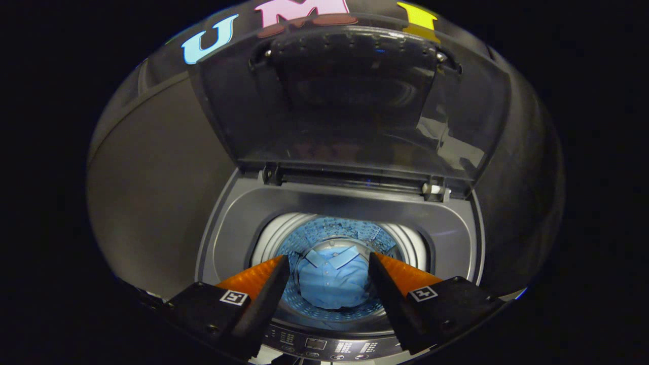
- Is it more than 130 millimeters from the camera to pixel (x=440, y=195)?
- yes
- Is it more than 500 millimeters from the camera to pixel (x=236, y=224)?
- no
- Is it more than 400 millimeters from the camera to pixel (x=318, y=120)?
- no
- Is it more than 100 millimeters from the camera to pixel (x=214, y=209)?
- yes
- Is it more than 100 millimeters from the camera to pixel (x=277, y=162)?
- yes
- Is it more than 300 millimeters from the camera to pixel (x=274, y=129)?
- no
